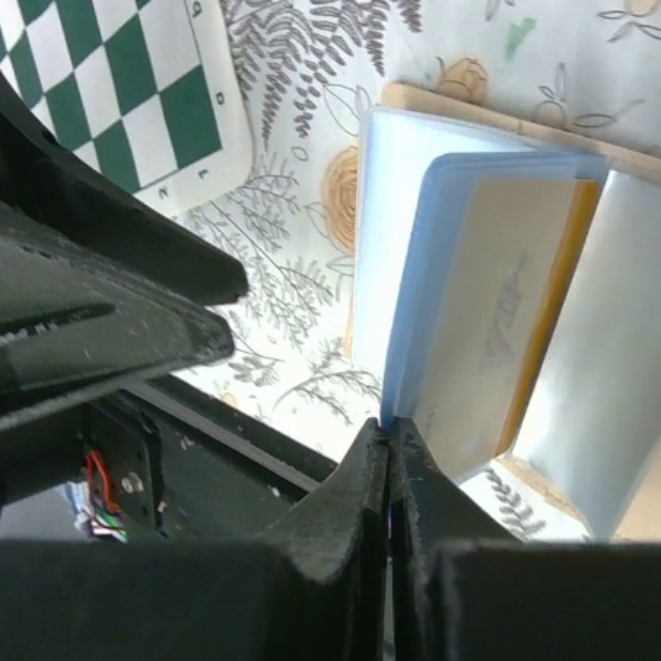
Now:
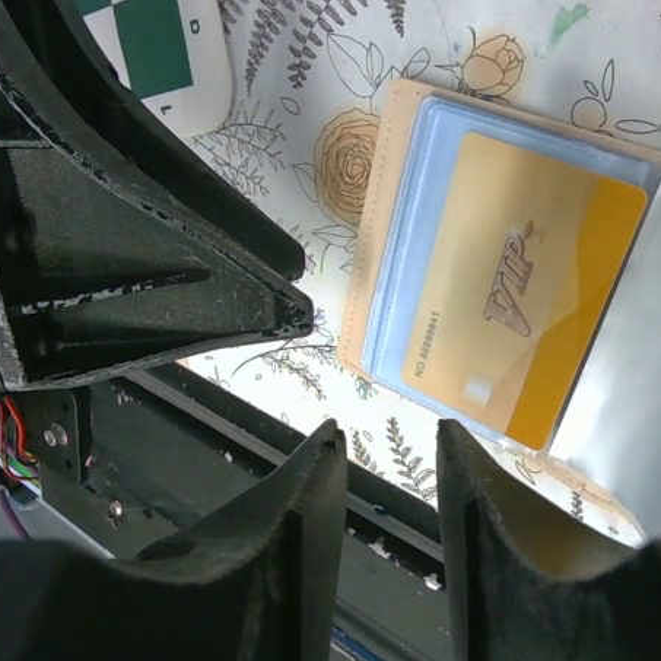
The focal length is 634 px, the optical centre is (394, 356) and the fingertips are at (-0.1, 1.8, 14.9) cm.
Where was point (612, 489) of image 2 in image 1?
[567, 490]
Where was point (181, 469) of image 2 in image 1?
[238, 508]
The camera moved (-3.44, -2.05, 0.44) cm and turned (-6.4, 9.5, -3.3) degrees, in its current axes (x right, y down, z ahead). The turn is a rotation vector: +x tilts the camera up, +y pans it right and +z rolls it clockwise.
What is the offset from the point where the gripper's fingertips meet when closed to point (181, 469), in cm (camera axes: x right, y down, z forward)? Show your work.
In image 1: (238, 508)
Lens distortion: small
With the camera's turn undone = (238, 508) rotated by (6.4, -9.5, 3.3) degrees = (118, 429)
Shift in x = 118 - 181 = -63 px
Pixels from centre = 118 - 394 = -276 px
Depth = (focal length × move right - pixels from centre × move ahead) / shift = (634 × (-3.44) - (-276) × 0.44) / (-63) = (-2180.96 - (-121.44)) / (-63) = -2059.52 / (-63) = 32.7 cm
Right of the camera = (x - centre x) × depth / focal length = (181 - 394) × 32.7 / 634 = -11.0 cm
Down from the camera = (y - centre y) × depth / focal length = (469 - 356) × 32.7 / 634 = 5.8 cm
From the fingertips = (right, down, depth) - fingertips = (-11.0, 5.8, 32.7) - (-0.1, 1.8, 14.9) = (-10.9, 4.0, 17.8) cm
Between the fingers? no
